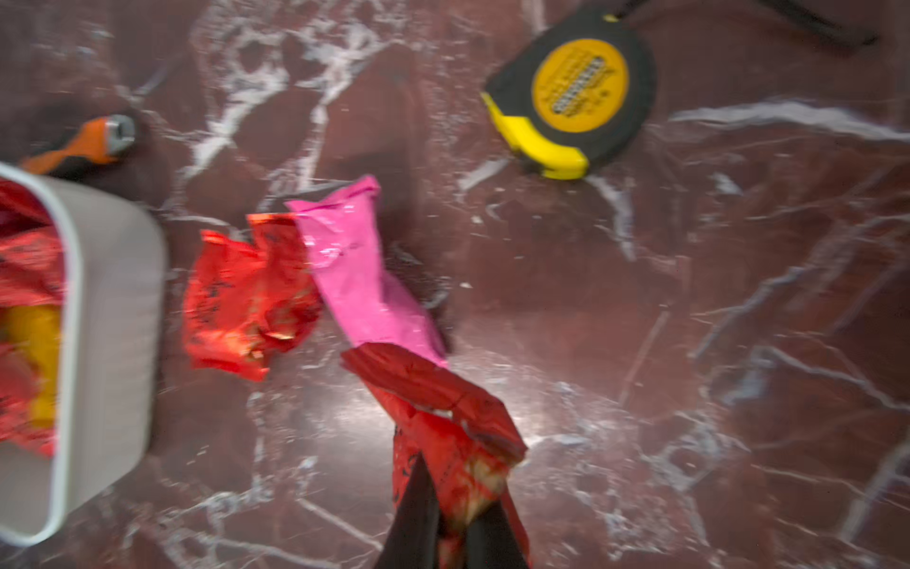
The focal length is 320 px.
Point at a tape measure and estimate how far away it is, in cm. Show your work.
Pixel: (570, 97)
Opposite edges: (548, 31), (626, 145)
Size in the image = √((626 − 548)² + (145 − 31)²) = 138 px
Actual size ≈ 6.6 cm
Distance from the camera = focal length × actual size / size in the image = 320 × 6.6 / 138 = 15.3 cm
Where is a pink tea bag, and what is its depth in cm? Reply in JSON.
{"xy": [377, 313], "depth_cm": 17.4}
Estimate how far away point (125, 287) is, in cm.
22.2
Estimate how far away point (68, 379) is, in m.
0.200
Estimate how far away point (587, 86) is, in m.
0.153
